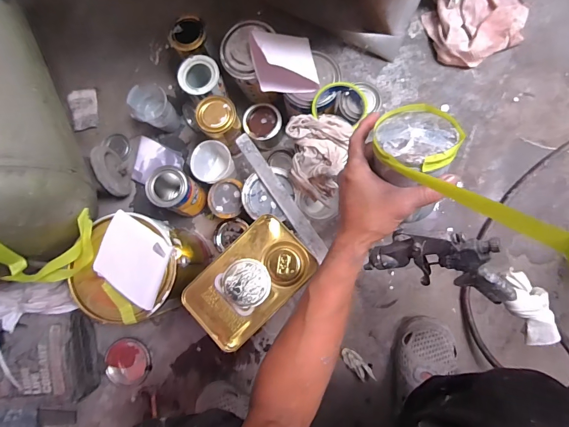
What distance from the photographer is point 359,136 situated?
38.3 cm

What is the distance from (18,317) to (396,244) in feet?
2.353

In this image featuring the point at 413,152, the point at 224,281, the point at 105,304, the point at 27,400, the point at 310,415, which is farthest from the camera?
the point at 27,400

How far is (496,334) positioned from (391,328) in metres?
0.193

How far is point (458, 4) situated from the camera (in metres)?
0.735

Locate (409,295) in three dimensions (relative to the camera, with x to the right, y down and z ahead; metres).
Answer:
(0.247, 0.161, 0.683)

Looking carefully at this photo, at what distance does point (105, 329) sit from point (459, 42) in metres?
0.959

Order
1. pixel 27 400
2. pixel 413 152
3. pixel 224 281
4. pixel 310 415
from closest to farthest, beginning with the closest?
pixel 413 152 < pixel 310 415 < pixel 224 281 < pixel 27 400

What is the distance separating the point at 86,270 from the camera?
0.526 metres

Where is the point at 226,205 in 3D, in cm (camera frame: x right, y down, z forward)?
(-11.2, -1.6, 67.3)

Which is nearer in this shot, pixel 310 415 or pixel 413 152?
pixel 413 152

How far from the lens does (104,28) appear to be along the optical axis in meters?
0.844

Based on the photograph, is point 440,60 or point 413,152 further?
point 440,60

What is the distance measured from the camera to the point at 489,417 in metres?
0.285

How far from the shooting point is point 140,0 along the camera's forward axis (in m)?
0.856

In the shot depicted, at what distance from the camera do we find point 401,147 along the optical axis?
339mm

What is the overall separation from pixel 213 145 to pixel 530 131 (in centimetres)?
63.8

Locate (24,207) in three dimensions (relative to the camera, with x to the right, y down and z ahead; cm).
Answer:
(-29.8, -0.7, 39.9)

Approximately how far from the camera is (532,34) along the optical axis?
0.728 metres

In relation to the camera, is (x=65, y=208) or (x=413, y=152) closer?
(x=413, y=152)

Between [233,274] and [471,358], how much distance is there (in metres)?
0.492

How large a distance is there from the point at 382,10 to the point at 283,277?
0.584m

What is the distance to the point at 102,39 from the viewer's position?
2.743 feet
